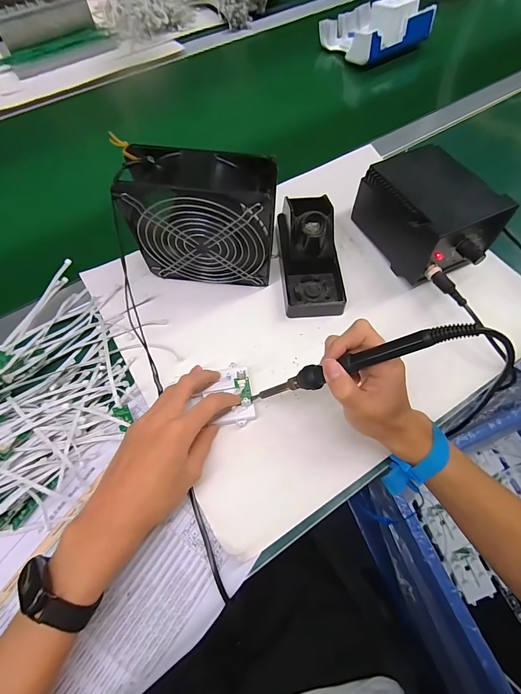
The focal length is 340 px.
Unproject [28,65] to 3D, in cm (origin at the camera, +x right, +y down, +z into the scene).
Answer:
(-42.5, -51.7, 62.0)

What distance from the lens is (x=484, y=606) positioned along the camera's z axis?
0.573 metres

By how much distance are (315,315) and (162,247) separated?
191 millimetres

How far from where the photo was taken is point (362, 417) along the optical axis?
0.285 metres

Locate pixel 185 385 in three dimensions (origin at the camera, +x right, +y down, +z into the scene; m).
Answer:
(-0.070, 0.036, 0.317)

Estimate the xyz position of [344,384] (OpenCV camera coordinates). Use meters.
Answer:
(0.067, 0.030, 0.270)

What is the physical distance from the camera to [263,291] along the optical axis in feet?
1.425

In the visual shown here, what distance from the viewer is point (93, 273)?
16.65 inches

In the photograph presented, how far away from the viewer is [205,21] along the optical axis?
0.704m

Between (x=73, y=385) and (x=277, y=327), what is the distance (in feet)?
0.788

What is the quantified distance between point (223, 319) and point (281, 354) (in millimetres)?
86

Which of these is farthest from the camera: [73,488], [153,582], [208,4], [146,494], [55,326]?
[208,4]

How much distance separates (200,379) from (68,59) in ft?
2.344

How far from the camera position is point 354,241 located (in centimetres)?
47.0

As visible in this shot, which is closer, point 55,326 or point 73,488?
point 73,488

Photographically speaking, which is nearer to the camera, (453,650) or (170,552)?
(170,552)

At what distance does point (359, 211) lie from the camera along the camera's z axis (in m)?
0.458

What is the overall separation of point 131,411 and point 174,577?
16.0cm

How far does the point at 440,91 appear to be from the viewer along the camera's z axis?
1.181 metres

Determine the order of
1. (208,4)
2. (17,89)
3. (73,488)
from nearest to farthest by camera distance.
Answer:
(73,488)
(17,89)
(208,4)

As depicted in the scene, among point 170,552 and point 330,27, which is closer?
point 170,552

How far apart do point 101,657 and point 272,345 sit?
321mm

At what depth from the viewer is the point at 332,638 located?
462mm
